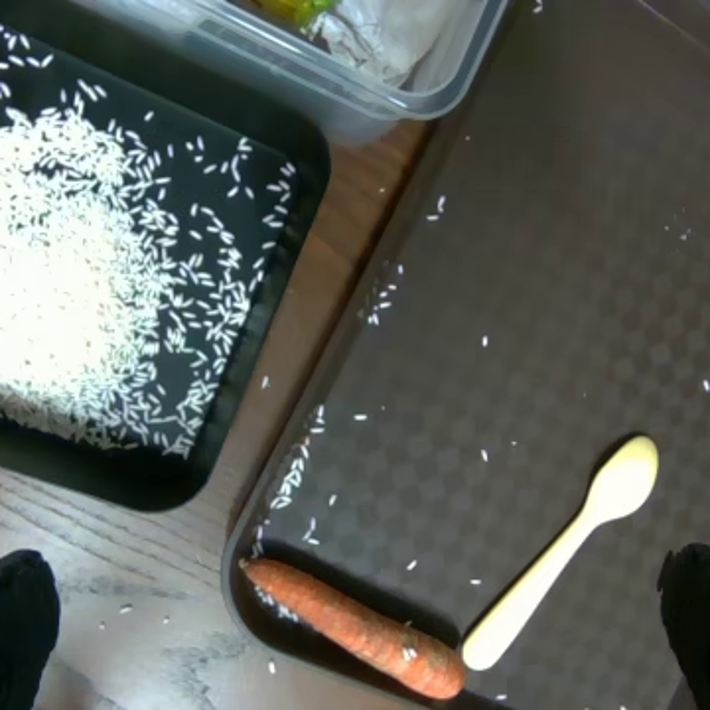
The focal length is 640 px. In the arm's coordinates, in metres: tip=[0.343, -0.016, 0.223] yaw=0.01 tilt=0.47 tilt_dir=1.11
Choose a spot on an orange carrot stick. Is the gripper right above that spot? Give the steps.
Orange carrot stick: pixel (385, 643)
Going straight down, the gripper lands at: (245, 404)
Gap right in the image: about 0.070 m
Gap up in the image: about -0.121 m
Image right, in the arm's axes = (cos(yaw), sin(yaw)) = (cos(0.01), sin(0.01)) = (1.000, 0.010)
Image up, in the arm's axes = (-sin(yaw), cos(yaw)) = (-0.010, 1.000)
Move = gap right * image right + gap up * image up = 0.070 * (1.000, 0.010) + (-0.121) * (-0.010, 1.000) = (0.071, -0.120) m
Goal = tip + move = (0.343, -0.016) + (0.071, -0.120) = (0.414, -0.136) m
Distance to move = sqrt(0.071^2 + (-0.120)^2) = 0.139 m
Lined up (within 0.02 m)? 0.139 >= 0.02, so no
